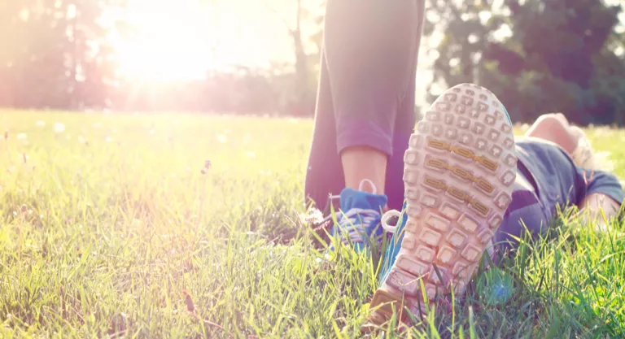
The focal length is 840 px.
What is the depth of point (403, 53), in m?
1.072
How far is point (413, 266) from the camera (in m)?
0.851
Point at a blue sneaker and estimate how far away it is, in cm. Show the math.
Location: (447, 201)
Opposite edges: (404, 321), (487, 90)
Apparent size = sqrt((487 - 404)^2 + (321 - 90)^2) = 245 px
Actual size ≈ 25.0 cm
Depth = focal length * actual size / apparent size = 840 * 25.0 / 245 = 85.7 cm
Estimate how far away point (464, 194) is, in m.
0.850
